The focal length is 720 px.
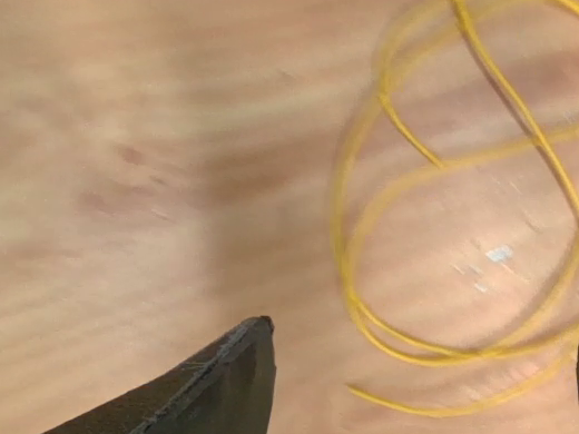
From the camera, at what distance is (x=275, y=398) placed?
24.9 cm

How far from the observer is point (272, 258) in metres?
0.243

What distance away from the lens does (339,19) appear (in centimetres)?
23.5

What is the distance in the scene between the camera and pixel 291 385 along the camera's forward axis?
24.9cm

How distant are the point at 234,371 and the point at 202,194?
12.5 cm

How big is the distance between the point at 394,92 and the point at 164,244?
3.50 inches

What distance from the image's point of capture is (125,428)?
0.093 metres

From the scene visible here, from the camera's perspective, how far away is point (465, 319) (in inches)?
9.80

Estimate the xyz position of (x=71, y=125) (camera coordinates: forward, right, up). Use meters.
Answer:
(0.236, -0.064, 0.027)

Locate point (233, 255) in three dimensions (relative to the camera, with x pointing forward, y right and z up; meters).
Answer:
(0.243, -0.017, -0.013)

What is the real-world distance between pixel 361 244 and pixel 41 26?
0.382 feet

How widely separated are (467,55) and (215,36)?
3.19 inches

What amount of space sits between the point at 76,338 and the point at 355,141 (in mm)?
109

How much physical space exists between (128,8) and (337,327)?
120 mm

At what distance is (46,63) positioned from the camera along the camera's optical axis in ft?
0.766

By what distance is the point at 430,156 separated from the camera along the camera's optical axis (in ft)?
0.788

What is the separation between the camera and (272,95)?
0.237 m

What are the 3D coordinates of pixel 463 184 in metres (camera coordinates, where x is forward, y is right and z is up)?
(0.243, 0.060, 0.011)
